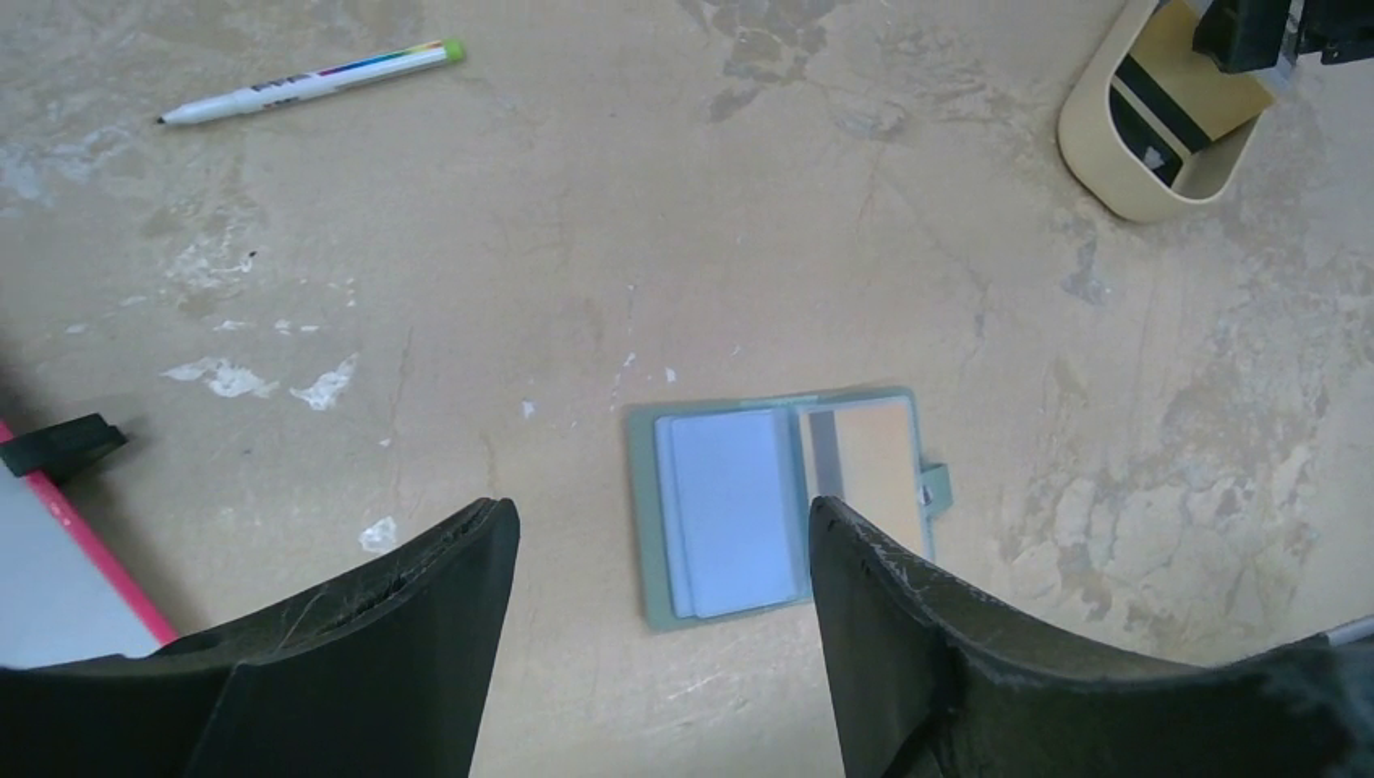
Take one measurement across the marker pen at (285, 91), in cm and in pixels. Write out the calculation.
Physical size ~ 13.2 cm
Endpoints: (161, 122), (461, 48)
Size in the image = sqrt((461 - 161)**2 + (122 - 48)**2) = 309 px
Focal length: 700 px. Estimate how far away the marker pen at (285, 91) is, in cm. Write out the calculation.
Distance = focal length * physical size / size in the image = 700 * 13.2 / 309 = 29.9 cm
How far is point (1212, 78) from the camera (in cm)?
41.8
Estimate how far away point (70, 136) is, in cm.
28.8
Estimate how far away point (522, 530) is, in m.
0.320
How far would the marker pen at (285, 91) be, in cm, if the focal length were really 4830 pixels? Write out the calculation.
Distance = focal length * physical size / size in the image = 4830 * 13.2 / 309 = 206.3 cm
